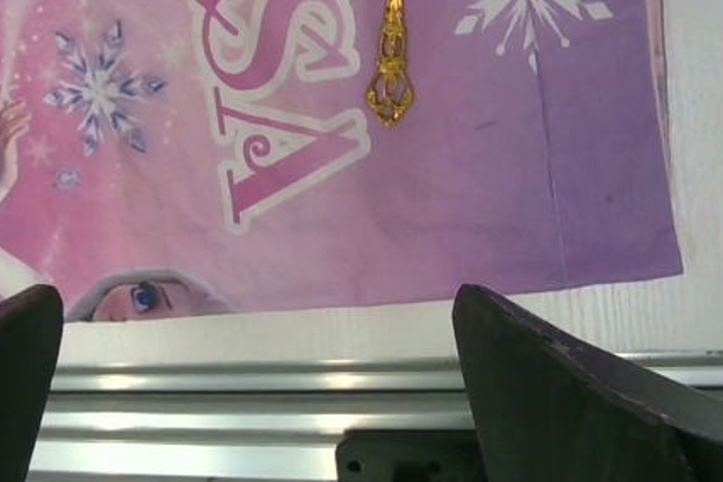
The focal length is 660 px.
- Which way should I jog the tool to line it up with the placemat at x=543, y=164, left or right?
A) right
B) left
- A
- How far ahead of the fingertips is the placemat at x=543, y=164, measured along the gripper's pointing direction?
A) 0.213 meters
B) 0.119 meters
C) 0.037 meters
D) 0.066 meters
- B
